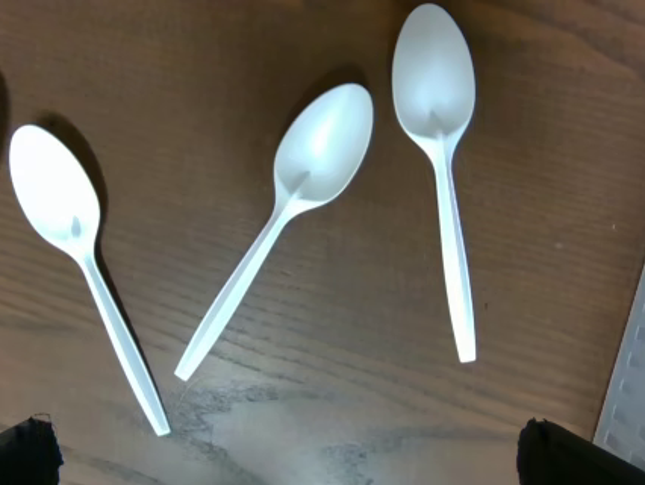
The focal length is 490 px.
Q1. Operator question: is the white plastic spoon at pixel (324,144) to the gripper's left in this view? Return a boolean.
A1. false

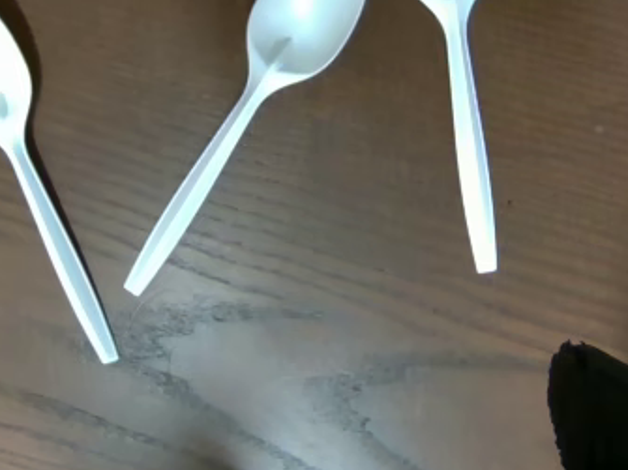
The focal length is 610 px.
Q2. Operator question: is the white plastic spoon at pixel (310,2) to the gripper's left in this view? Return a boolean.
A2. false

